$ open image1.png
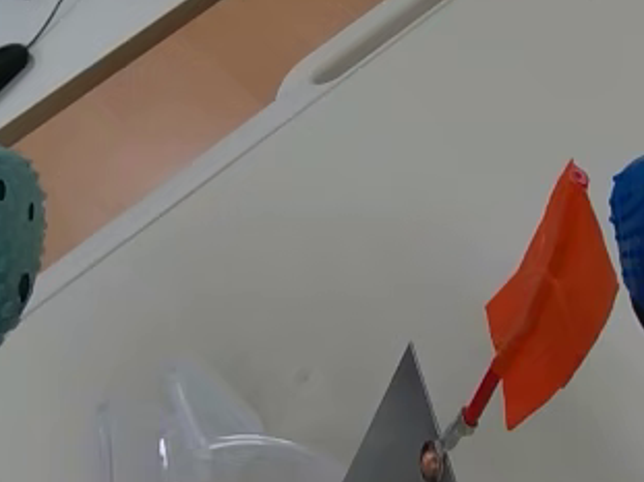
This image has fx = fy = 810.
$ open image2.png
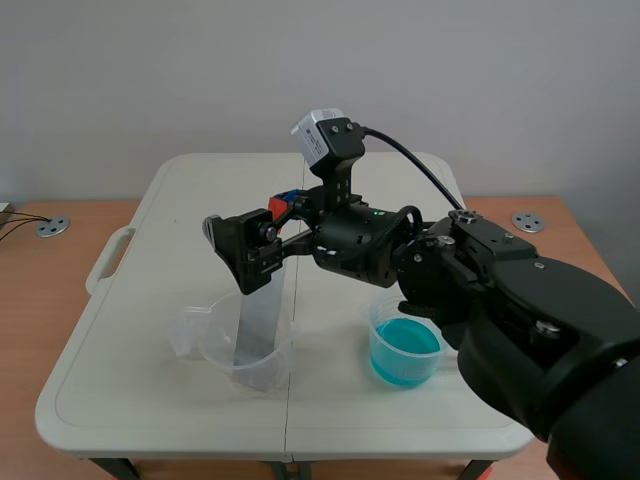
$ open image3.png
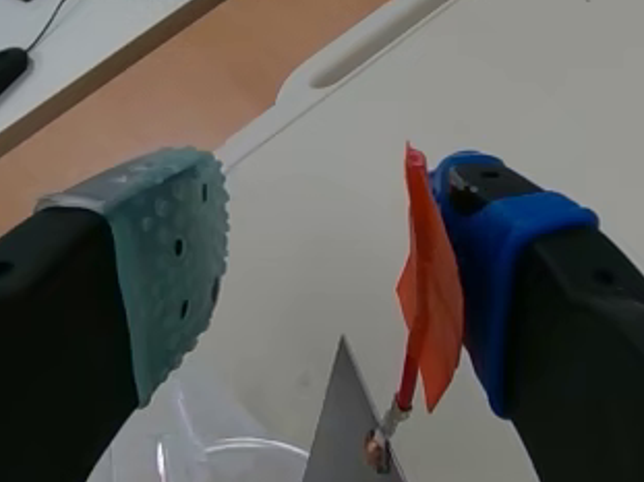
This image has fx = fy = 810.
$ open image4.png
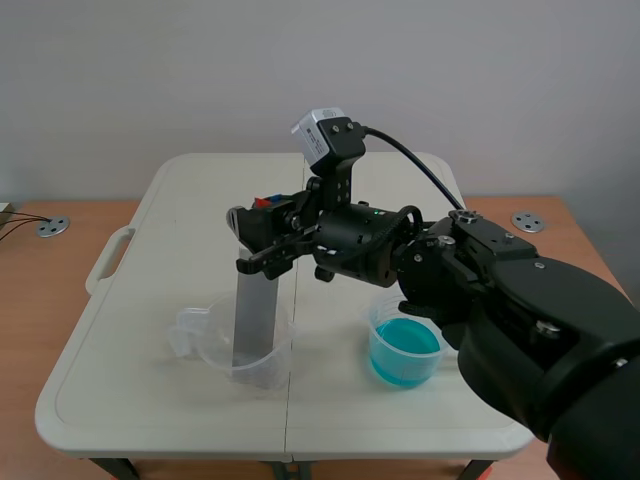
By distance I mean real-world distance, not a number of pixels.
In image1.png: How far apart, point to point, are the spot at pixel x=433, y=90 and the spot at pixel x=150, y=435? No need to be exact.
~18cm.
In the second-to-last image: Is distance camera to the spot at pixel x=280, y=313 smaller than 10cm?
No.
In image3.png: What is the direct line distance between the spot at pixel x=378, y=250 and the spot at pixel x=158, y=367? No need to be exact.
~22cm.
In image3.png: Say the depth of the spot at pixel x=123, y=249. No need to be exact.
~9cm.
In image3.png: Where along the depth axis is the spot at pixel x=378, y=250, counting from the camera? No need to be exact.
~32cm.
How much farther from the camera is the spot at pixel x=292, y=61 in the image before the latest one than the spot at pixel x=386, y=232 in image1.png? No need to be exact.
43cm.
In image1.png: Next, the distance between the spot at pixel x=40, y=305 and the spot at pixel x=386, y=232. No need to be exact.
~16cm.
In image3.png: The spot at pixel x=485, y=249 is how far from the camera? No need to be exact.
~9cm.
